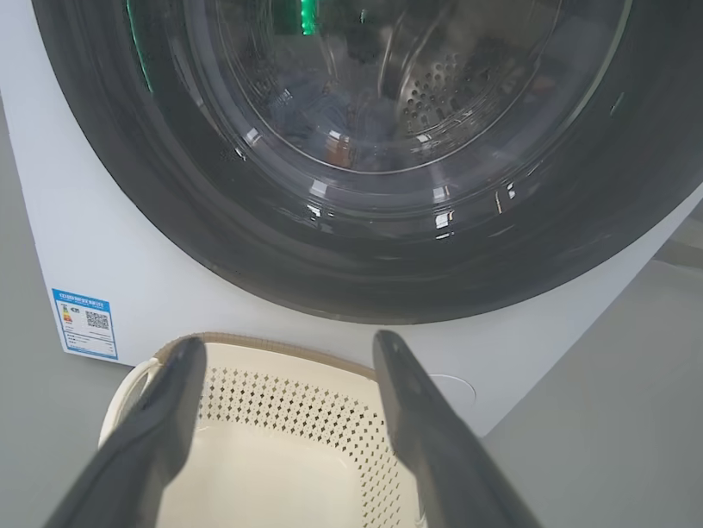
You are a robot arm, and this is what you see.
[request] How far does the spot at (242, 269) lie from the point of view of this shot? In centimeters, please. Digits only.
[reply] 35.5
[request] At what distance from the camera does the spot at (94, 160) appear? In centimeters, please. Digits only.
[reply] 32.6
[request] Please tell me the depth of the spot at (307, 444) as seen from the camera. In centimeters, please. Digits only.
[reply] 50.4
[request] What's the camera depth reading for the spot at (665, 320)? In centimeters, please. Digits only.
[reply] 102.1
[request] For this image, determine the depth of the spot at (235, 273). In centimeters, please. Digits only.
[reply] 35.8
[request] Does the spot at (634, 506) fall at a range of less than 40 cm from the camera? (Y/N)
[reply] N
